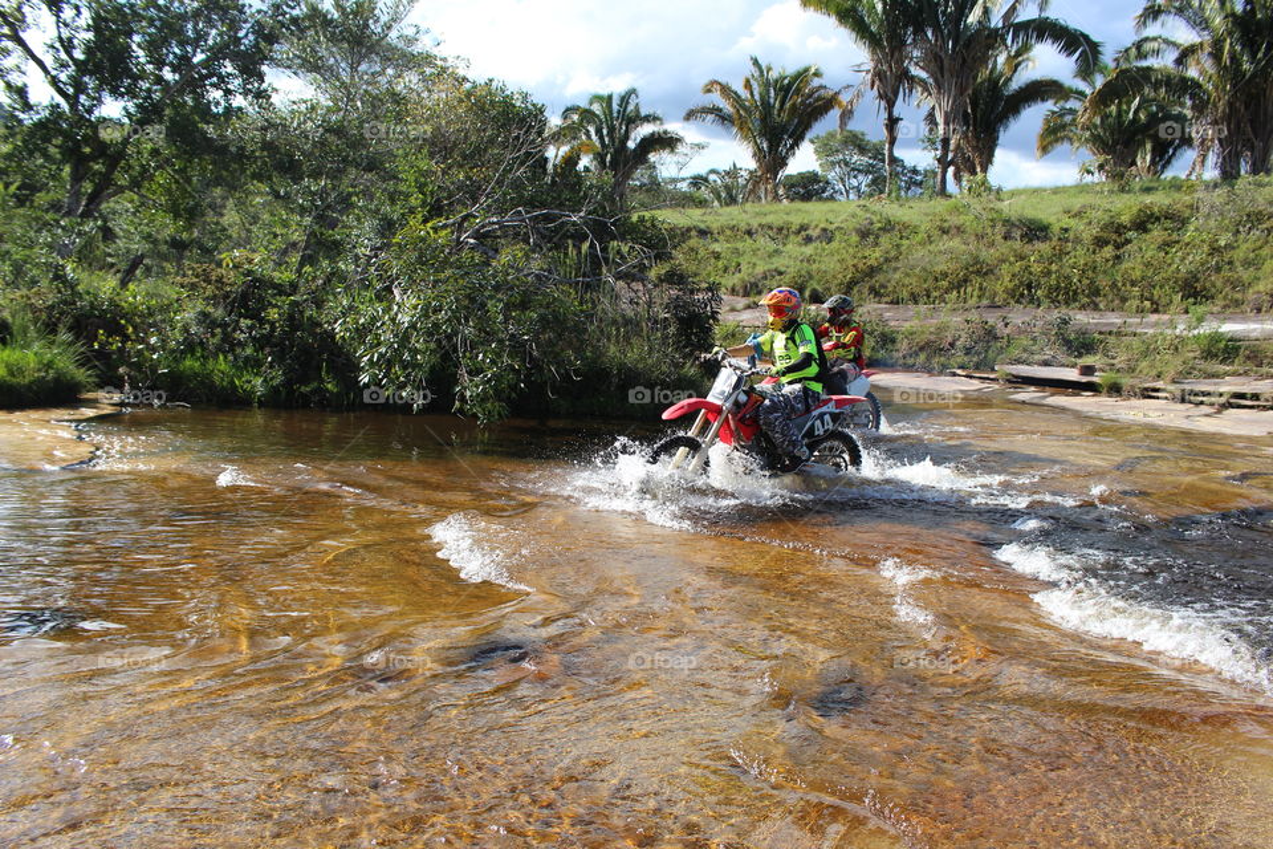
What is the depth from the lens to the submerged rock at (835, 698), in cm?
357.6
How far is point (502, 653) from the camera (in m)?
3.906
